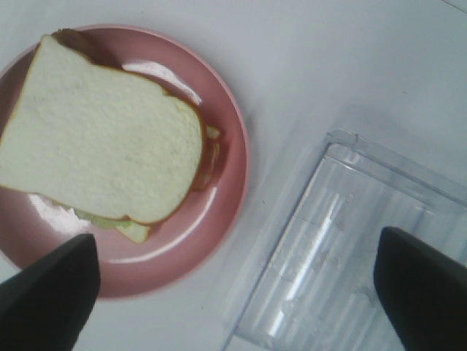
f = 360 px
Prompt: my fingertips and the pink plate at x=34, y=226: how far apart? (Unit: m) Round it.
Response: 0.23

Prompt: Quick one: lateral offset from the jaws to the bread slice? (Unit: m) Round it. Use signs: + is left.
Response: 0.09

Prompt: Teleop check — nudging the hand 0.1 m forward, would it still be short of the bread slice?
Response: yes

